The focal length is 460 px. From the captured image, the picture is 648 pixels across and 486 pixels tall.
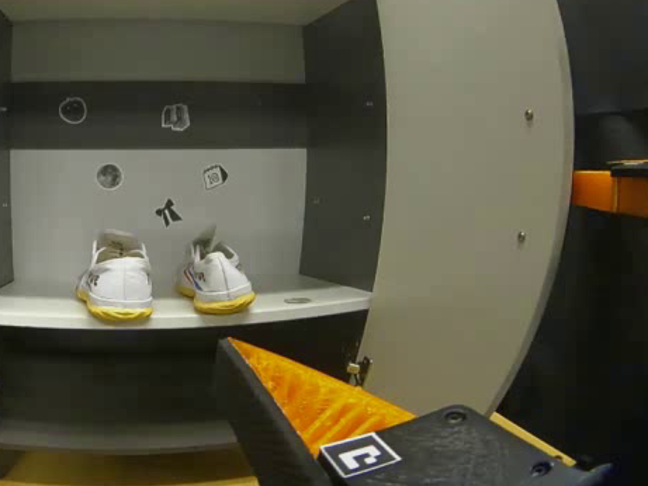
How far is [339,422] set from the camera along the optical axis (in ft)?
0.377

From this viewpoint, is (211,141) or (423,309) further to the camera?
(211,141)

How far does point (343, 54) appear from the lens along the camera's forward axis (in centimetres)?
57.1

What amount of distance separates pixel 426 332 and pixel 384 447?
378mm

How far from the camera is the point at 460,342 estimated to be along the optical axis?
1.373 ft

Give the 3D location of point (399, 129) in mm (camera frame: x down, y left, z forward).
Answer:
(-132, -90, 483)

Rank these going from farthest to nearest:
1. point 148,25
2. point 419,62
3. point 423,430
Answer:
point 148,25 > point 419,62 > point 423,430

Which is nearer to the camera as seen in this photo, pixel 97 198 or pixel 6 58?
pixel 6 58

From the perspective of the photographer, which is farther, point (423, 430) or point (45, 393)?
point (45, 393)

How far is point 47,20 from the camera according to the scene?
1.585ft

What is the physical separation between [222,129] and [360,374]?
452 mm

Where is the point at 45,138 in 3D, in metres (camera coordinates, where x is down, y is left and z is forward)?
(-0.168, 0.395, 0.536)

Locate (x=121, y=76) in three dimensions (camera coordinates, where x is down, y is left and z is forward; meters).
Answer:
(-0.279, 0.285, 0.565)

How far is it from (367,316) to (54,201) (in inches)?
18.89

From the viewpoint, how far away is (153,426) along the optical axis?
538 mm

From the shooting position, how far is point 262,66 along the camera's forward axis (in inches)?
26.31

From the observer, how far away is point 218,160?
0.675m

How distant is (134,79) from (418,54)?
0.415 m

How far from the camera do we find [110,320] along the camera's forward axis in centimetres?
41.8

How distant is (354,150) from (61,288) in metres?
0.458

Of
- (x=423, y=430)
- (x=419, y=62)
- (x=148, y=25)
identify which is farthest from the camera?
(x=148, y=25)

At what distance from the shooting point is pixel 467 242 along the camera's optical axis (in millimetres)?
413

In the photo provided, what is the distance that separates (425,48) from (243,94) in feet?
1.133
